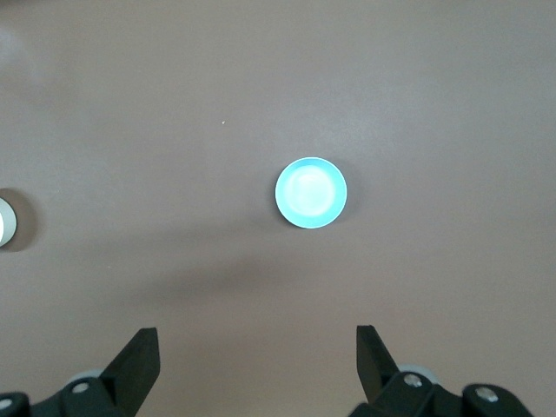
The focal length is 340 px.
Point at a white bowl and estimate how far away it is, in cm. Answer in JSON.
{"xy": [7, 221], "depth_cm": 60.2}
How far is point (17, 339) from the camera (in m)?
0.654
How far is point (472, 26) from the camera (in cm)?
56.2
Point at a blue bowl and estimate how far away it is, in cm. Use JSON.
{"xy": [311, 193], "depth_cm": 59.2}
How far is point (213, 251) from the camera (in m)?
0.622
